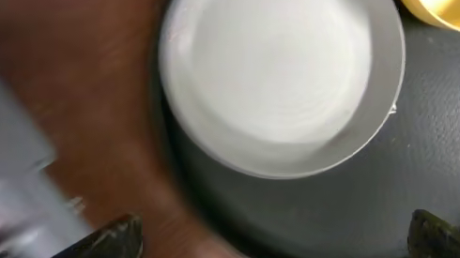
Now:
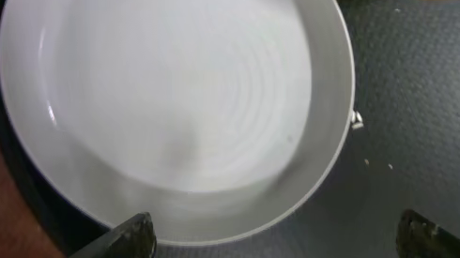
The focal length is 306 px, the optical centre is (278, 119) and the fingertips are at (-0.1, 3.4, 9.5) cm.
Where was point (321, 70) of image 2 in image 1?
[377, 70]
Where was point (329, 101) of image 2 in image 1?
[378, 91]
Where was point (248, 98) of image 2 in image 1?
[323, 79]
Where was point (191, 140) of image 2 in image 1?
[277, 101]
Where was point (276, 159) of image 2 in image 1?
[333, 127]
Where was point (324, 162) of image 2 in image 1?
[370, 131]
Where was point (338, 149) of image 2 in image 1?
[380, 126]
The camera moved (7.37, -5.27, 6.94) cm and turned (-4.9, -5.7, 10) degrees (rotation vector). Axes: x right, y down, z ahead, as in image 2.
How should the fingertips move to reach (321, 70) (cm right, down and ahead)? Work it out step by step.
Same point in image 1: (377, 70)
Lens distortion: small
Corrected for the turn = (377, 70) rotated by (4.9, 5.7, -10) degrees = (401, 20)
Disparity in x = 401 − 321 = 80 px
Pixels from centre = 401 − 278 = 123 px
Depth = (focal length × move right − pixels from centre × move ahead) ÷ disparity = (306 × 7.37 − 123 × 6.94) ÷ 80 = (2255.22 − 853.62) ÷ 80 = 1401.6 ÷ 80 = 17.5 cm
Right of the camera = (x − centre x) × depth ÷ focal length = (321 − 278) × 17.5 ÷ 306 = 2.5 cm
Down from the camera = (y − centre y) × depth ÷ focal length = (70 − 119) × 17.5 ÷ 306 = -2.8 cm
Offset = (right, down, depth) − fingertips = (2.5, -2.8, 17.5) − (-0.1, 3.4, 9.5) = (2.6, -6.2, 8.0) cm
If I closed now, would that point be between the fingertips? no
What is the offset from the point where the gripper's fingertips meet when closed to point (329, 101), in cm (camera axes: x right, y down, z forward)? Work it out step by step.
Same point in image 1: (378, 91)
Lens distortion: small
Corrected for the turn = (378, 91) rotated by (4.9, 5.7, -10) degrees = (405, 42)
Disparity in x = 405 − 329 = 76 px
Pixels from centre = 405 − 278 = 127 px
Depth = (focal length × move right − pixels from centre × move ahead) ÷ disparity = (306 × 7.37 − 127 × 6.94) ÷ 76 = (2255.22 − 881.38) ÷ 76 = 1373.84 ÷ 76 = 18.1 cm
Right of the camera = (x − centre x) × depth ÷ focal length = (329 − 278) × 18.1 ÷ 306 = 3.0 cm
Down from the camera = (y − centre y) × depth ÷ focal length = (101 − 119) × 18.1 ÷ 306 = -1.1 cm
Offset = (right, down, depth) − fingertips = (3.0, -1.1, 18.1) − (-0.1, 3.4, 9.5) = (3.1, -4.5, 8.6) cm
If I closed now, would that point be between the fingertips? no
